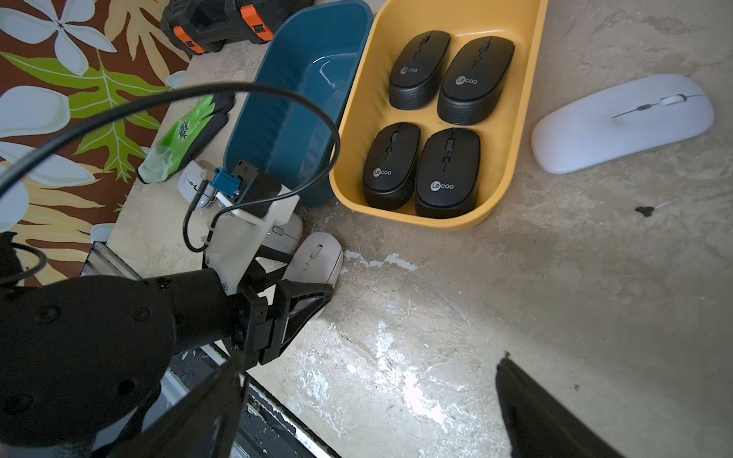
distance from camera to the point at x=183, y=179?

44.9 cm

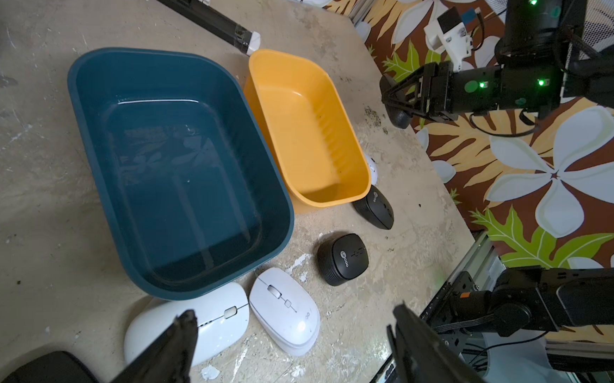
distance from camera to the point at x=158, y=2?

36.2 cm

